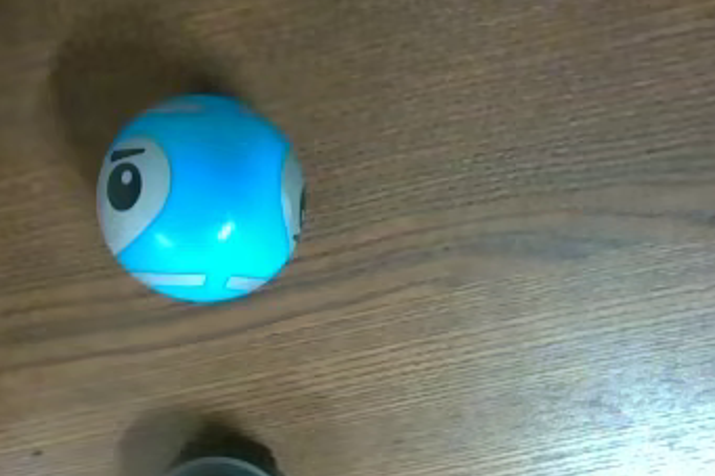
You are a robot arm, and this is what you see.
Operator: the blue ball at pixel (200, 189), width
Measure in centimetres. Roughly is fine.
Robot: About 6 cm, judging by the image.
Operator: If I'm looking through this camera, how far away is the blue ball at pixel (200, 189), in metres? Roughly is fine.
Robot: Its depth is about 0.18 m.
